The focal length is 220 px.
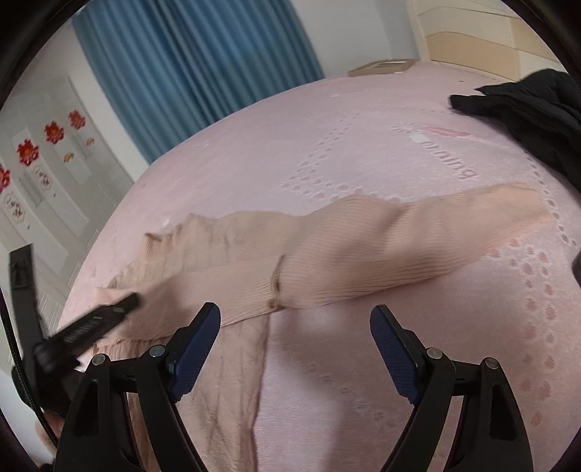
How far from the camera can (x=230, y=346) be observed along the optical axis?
0.184 m

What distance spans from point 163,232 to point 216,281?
0.915ft

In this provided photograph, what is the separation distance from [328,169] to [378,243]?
0.656 feet

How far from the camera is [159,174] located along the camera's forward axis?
878 mm

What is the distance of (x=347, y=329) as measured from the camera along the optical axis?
17.1 cm

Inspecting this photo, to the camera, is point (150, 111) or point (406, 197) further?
point (150, 111)

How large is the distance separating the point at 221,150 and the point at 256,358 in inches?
26.33

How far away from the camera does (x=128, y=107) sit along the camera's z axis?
4.492 ft

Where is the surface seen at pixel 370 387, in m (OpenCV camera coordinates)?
(0.055, 0.103, 0.133)

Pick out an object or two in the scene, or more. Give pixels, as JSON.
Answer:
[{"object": "white wardrobe", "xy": [36, 171]}, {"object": "black garment", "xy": [527, 120]}]

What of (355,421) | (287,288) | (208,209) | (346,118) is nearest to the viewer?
(355,421)

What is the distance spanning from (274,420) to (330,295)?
11.8 cm

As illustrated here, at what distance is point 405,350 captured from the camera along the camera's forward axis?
7.1 cm

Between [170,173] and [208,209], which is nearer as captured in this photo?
[208,209]

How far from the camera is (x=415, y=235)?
184mm

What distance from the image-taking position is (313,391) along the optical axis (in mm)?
143

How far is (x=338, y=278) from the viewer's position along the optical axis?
19.2 centimetres

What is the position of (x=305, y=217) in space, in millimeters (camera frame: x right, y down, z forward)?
(13, -35, 269)
